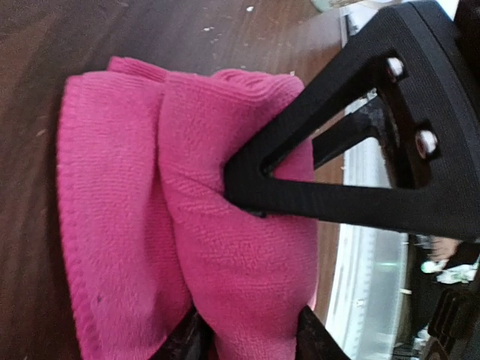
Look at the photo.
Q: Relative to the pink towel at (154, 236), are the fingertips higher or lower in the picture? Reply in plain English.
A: The fingertips are lower in the picture.
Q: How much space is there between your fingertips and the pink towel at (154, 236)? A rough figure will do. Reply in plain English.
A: roughly 0.05 metres
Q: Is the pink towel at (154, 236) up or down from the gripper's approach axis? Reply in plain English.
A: You'd move up.
